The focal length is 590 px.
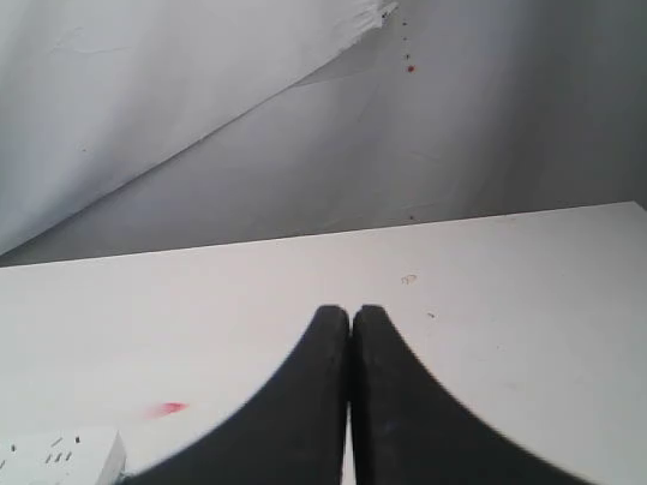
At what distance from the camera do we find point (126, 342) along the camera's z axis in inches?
19.88

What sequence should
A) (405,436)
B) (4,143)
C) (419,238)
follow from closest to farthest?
(405,436) → (419,238) → (4,143)

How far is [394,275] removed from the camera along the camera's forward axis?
1.790 ft

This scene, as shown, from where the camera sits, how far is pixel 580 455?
336 millimetres

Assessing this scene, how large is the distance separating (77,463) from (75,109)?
1.658ft

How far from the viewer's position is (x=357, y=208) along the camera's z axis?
0.794 m

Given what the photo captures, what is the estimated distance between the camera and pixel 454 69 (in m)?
0.716

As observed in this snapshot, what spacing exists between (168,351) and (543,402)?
0.932ft

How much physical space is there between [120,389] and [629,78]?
2.183ft

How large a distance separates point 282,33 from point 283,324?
37.3cm

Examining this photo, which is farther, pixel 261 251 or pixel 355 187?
pixel 355 187

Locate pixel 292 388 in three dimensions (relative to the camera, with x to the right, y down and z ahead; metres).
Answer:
(-0.004, 0.020, 0.084)

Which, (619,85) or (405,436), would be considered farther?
(619,85)

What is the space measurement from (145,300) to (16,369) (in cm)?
11.8

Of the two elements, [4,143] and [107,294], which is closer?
[107,294]

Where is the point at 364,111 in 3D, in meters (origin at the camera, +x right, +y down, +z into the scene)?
(0.051, -0.166, 0.738)

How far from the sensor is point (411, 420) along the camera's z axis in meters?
0.075

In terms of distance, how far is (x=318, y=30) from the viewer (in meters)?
0.693

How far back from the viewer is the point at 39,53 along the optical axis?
2.277 ft

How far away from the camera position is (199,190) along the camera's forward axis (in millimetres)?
780

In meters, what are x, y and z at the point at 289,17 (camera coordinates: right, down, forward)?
(-0.039, -0.264, 0.686)

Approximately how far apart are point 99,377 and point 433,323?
261 mm

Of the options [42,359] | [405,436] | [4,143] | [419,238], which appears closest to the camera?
[405,436]
